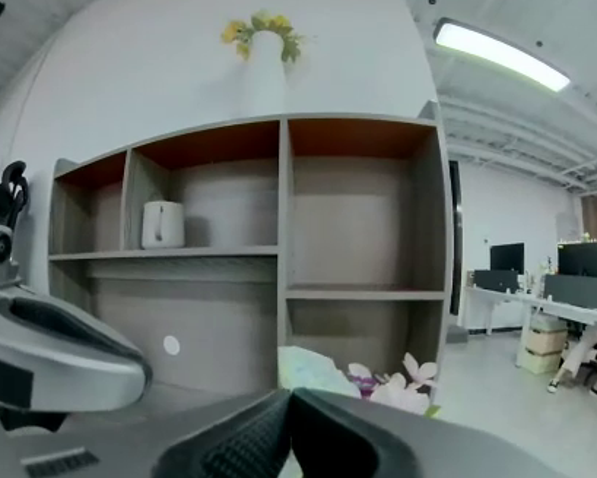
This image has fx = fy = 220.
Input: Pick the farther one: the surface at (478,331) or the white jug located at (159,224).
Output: surface at (478,331)
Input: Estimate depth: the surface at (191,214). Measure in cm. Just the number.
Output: 47.6
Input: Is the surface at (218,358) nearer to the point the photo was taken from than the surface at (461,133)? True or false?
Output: True.
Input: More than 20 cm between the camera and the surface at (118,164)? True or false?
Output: True.
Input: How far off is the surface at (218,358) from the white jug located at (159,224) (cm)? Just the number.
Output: 32.1
